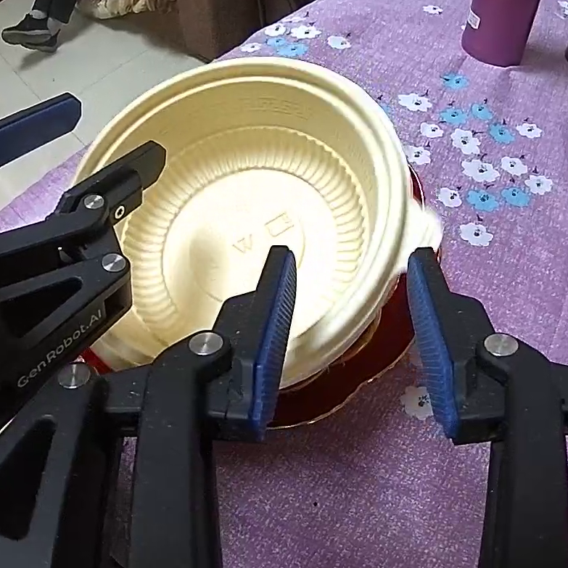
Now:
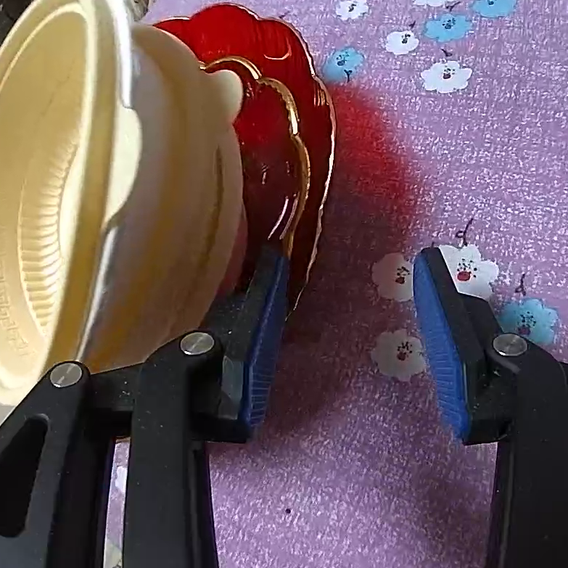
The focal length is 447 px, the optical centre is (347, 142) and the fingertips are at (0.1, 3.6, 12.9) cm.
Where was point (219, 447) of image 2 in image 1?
[234, 447]
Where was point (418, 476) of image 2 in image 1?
[424, 482]
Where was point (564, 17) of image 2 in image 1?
[557, 221]
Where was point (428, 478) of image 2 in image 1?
[430, 484]
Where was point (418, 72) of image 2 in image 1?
[458, 223]
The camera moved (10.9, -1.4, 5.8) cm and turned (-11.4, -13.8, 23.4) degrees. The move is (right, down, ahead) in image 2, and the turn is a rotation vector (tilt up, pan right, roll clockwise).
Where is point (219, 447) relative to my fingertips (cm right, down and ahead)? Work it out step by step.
In image 1: (234, 447)
Lens distortion: too large to triangulate
Depth: about 14.3 cm
Right of the camera: about -5.1 cm
Down from the camera: about 12.2 cm
Offset = (right, down, depth) - fingertips = (-5.1, 12.2, 14.3) - (0.1, 3.6, 12.9) = (-5.2, 8.6, 1.4) cm
Would closing now pinch that exact spot? no
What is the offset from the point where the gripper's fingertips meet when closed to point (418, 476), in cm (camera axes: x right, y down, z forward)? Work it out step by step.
In image 1: (424, 482)
Lens distortion: too large to triangulate
Depth: about 11.5 cm
Right of the camera: about 2.3 cm
Down from the camera: about 10.9 cm
Offset = (right, down, depth) - fingertips = (2.3, 10.9, 11.5) - (0.1, 3.6, 12.9) = (2.2, 7.3, -1.4) cm
Would closing now pinch that exact spot? no
